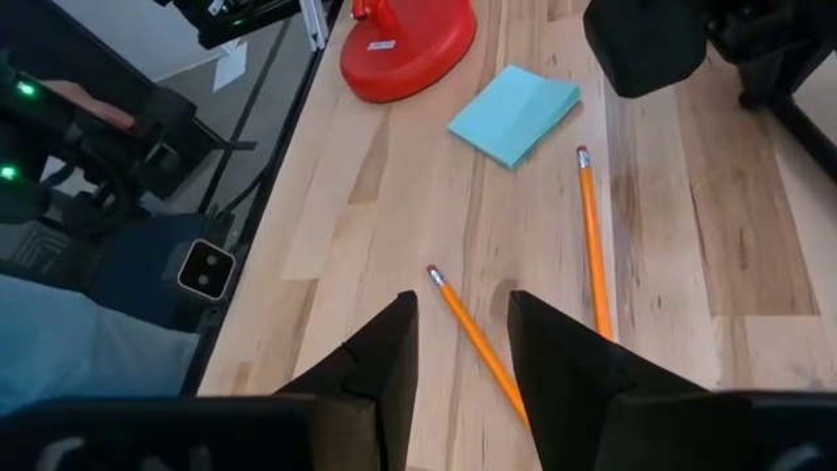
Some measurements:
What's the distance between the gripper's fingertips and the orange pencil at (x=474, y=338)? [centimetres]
15.6 centimeters
